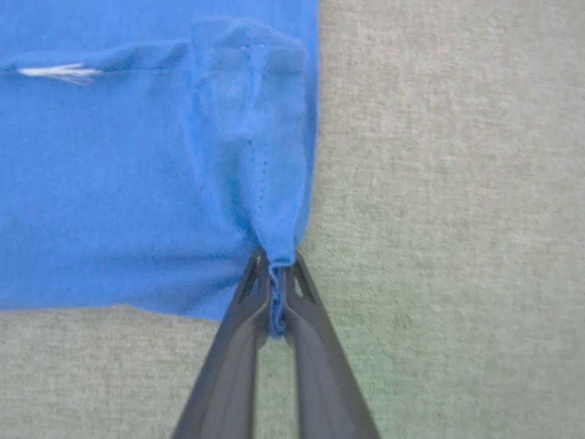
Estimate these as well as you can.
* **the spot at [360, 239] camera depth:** 10.9 centimeters
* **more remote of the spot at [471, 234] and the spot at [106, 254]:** The spot at [471, 234]
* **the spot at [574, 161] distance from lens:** 12.7 centimeters
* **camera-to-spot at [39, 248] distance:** 9.0 centimeters
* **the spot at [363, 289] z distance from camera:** 10.7 centimeters
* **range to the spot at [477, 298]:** 11.4 centimeters
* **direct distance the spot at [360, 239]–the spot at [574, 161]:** 10.1 centimeters
